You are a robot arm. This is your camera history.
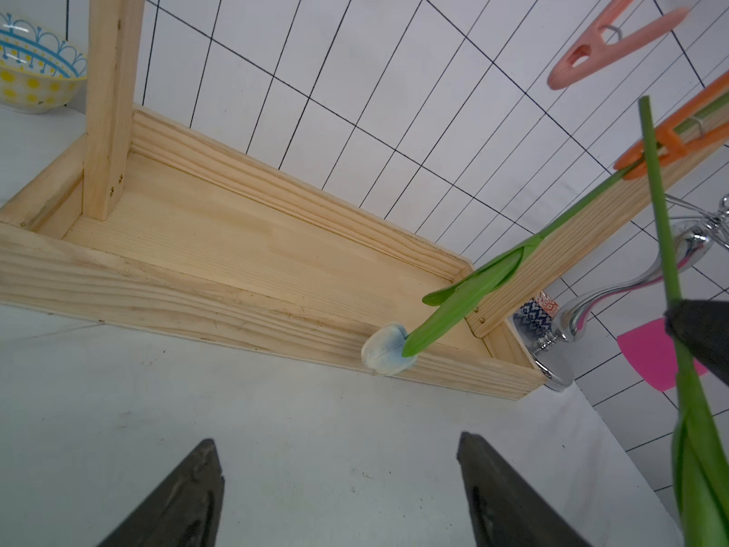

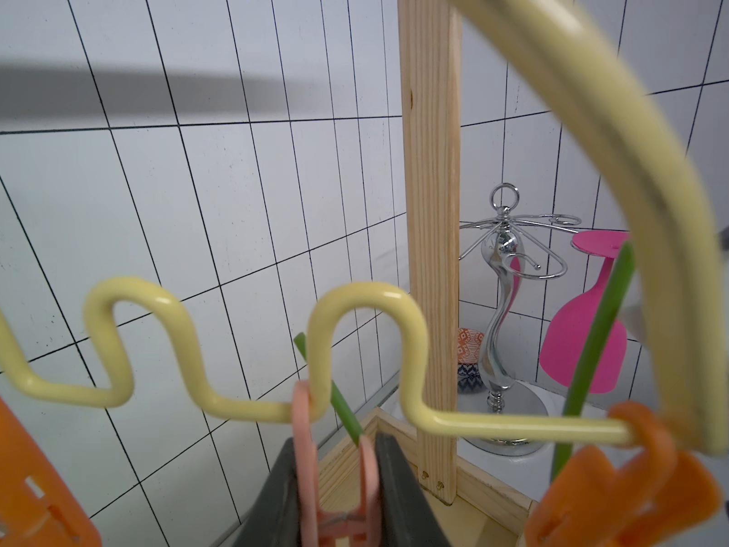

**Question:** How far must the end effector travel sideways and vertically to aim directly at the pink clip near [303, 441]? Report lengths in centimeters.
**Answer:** left 0.7 centimeters / up 2.0 centimeters

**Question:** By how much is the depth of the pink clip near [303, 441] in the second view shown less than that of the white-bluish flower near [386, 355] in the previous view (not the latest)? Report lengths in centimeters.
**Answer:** 17.3 centimeters

